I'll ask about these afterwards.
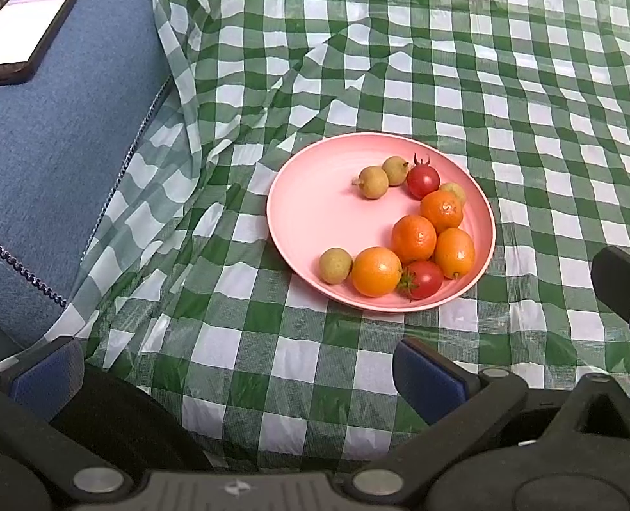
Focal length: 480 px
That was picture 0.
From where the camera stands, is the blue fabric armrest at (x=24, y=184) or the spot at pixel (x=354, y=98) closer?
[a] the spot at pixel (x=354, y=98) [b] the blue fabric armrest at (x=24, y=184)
[b]
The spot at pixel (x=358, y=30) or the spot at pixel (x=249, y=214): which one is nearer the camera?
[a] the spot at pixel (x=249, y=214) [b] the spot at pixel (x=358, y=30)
[a]
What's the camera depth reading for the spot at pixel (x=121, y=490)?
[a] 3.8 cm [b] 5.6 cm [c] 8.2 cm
[b]
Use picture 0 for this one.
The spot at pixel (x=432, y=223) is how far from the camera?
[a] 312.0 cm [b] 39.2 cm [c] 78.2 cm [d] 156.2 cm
[b]
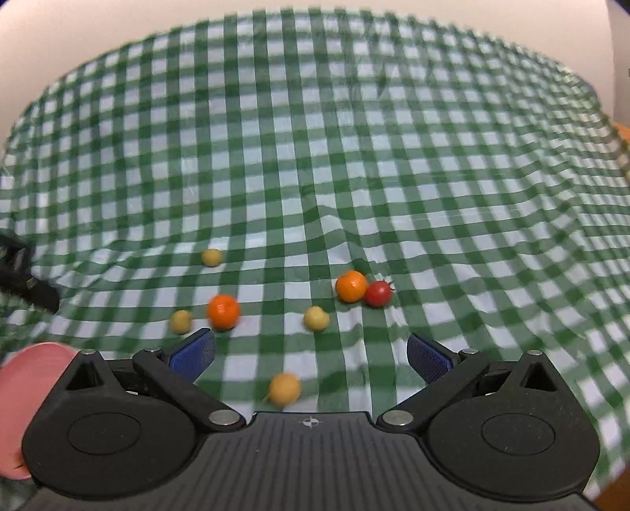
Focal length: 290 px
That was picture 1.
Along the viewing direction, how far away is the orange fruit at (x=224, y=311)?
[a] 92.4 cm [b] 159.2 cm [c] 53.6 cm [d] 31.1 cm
[d]
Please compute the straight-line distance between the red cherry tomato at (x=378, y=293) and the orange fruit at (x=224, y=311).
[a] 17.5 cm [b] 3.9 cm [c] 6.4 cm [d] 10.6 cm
[a]
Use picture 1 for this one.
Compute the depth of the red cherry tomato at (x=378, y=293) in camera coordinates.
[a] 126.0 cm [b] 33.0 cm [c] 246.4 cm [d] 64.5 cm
[b]
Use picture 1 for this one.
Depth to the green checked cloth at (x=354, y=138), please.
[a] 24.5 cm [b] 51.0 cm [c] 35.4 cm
[b]
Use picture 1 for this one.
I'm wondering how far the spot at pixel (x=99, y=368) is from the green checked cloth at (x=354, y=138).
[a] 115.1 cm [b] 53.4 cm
[b]
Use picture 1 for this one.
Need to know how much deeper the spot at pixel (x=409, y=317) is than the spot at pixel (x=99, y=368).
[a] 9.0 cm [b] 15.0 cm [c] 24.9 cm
[c]
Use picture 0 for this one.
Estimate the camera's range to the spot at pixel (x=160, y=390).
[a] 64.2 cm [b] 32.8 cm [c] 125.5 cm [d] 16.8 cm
[b]
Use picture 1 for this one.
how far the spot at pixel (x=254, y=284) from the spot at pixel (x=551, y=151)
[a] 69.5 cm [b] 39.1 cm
[a]
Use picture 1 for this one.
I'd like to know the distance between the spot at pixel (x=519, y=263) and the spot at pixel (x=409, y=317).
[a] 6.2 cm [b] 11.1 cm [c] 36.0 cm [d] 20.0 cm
[d]
